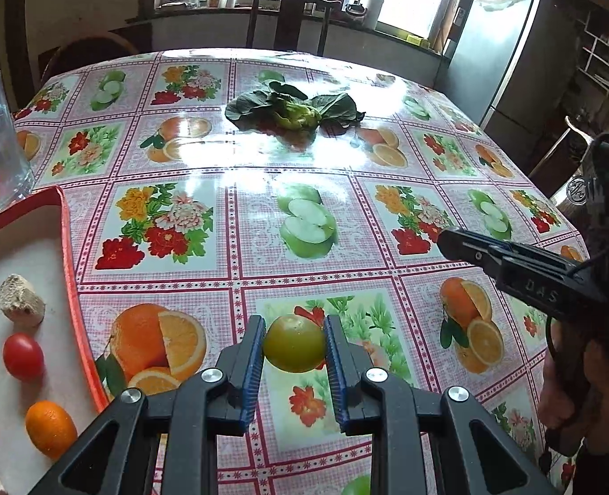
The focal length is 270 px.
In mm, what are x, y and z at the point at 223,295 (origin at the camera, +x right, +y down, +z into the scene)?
(-53, 32, 174)

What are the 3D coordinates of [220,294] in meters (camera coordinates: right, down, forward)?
(-0.056, 0.031, 0.174)

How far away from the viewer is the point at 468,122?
460mm

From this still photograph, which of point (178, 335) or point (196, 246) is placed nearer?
point (178, 335)

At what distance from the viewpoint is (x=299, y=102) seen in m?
0.34

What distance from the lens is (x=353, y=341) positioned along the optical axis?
0.565 ft

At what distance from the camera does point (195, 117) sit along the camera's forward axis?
29.1cm

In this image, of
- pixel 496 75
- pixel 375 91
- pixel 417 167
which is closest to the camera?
pixel 417 167

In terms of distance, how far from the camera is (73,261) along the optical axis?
0.16 metres

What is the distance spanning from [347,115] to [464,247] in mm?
253

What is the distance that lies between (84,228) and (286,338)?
0.662 feet

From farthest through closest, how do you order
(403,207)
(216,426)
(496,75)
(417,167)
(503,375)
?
1. (496,75)
2. (417,167)
3. (403,207)
4. (503,375)
5. (216,426)

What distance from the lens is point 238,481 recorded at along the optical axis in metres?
0.10

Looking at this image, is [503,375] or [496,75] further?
[496,75]

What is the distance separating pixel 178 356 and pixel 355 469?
0.13m

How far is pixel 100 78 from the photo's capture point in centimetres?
27.1

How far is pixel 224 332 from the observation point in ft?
0.52

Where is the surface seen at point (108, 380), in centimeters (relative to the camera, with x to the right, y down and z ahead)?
(-11.8, 8.0, 11.9)

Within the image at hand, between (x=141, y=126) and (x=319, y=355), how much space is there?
0.32 m

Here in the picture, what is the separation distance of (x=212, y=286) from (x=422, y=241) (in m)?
0.19

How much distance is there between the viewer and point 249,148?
0.906ft

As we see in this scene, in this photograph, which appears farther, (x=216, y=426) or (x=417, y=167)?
(x=417, y=167)

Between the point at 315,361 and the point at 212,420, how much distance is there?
0.182ft
